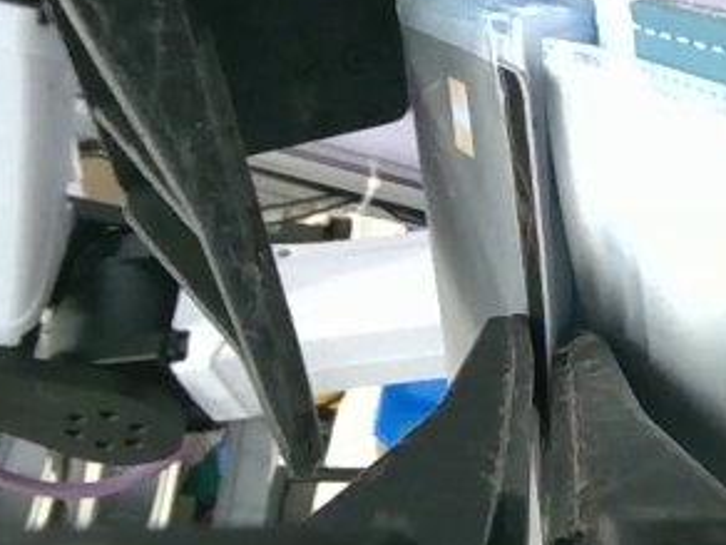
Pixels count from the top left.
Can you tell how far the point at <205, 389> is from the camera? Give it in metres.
About 0.445 metres

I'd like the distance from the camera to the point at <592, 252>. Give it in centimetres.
About 13.1 centimetres

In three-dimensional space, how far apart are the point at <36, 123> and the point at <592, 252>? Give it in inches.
About 10.3 inches

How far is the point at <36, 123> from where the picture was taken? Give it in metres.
About 0.356 metres

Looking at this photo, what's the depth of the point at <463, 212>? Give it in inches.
About 6.6 inches

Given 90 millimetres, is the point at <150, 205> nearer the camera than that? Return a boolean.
False

